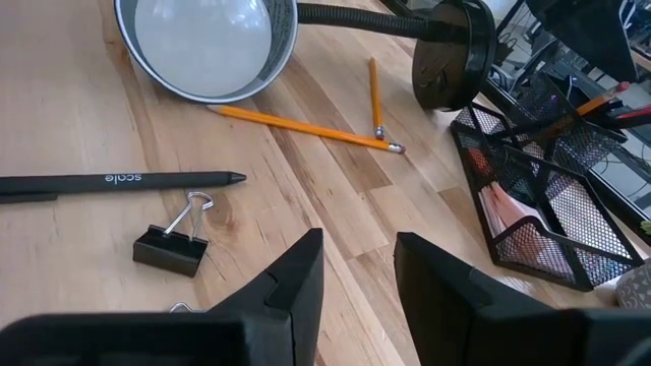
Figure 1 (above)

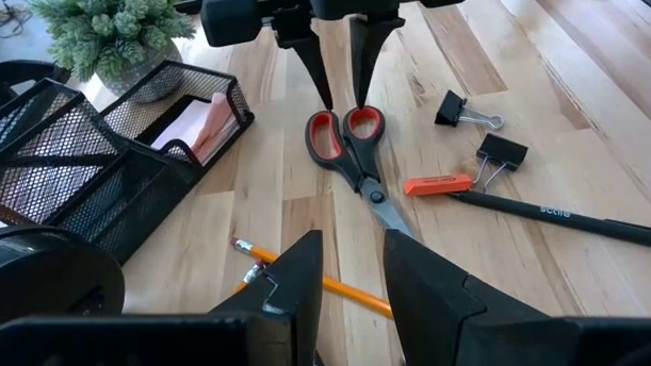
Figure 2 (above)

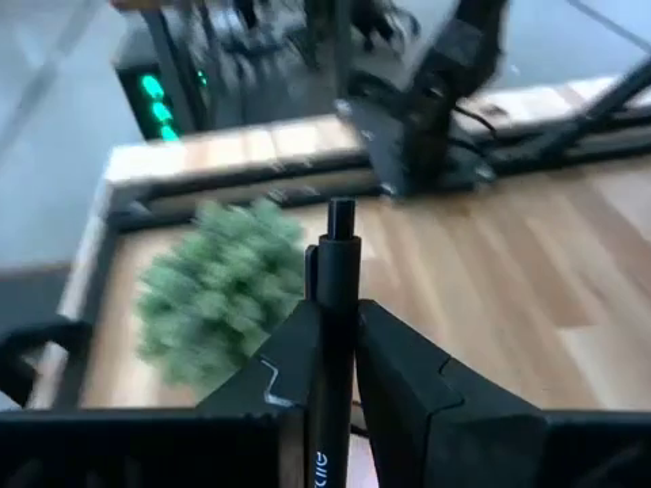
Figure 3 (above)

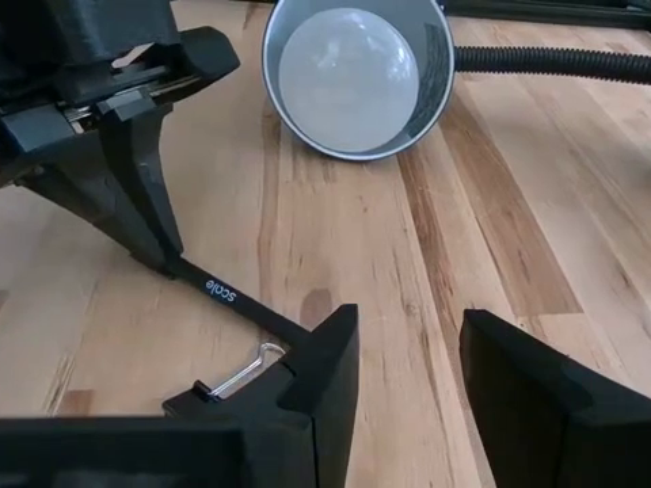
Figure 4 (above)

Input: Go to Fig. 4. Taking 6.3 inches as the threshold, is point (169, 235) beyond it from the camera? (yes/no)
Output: yes
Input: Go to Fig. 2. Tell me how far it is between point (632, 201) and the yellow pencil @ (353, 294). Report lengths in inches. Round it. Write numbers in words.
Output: eight inches
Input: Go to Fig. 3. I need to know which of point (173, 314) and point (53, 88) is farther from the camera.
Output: point (53, 88)
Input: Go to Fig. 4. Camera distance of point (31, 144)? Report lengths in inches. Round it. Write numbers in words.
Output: six inches
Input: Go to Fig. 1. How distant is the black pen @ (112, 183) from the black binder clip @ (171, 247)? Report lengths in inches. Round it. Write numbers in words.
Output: two inches
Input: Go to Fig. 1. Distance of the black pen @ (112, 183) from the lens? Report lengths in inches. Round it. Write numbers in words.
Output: seven inches
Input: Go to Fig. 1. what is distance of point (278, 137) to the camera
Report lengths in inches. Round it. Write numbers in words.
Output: eleven inches
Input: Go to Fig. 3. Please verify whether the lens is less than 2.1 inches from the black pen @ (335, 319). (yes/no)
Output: no
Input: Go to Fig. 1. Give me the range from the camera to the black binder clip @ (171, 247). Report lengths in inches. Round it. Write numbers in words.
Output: seven inches
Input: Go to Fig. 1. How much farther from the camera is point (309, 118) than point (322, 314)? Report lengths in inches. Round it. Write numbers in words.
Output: five inches
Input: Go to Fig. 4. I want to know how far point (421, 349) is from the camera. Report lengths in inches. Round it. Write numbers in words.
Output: nine inches
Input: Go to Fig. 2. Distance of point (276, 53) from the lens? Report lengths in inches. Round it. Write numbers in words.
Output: seventeen inches
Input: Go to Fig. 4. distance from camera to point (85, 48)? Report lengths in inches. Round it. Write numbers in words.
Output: six inches
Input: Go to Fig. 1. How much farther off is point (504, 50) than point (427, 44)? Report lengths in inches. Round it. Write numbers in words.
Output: one hundred thirteen inches
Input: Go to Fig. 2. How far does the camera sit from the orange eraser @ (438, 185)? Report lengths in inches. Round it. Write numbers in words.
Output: ten inches
